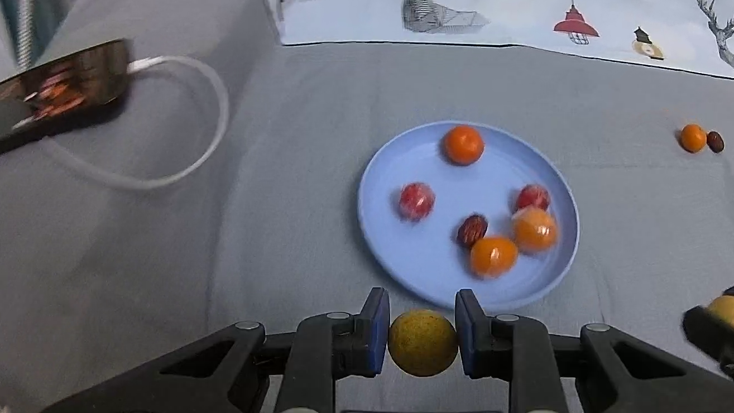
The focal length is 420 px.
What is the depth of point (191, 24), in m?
0.29
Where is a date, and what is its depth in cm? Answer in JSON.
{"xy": [715, 142], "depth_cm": 46.9}
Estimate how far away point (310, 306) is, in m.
0.31
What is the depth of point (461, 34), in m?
0.54
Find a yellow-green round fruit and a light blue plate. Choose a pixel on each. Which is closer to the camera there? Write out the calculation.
Yellow-green round fruit: at (422, 342), depth ≈ 12.3 cm
Light blue plate: at (380, 182), depth ≈ 36.9 cm
Comparison: 12.3 < 36.9
Closer: yellow-green round fruit
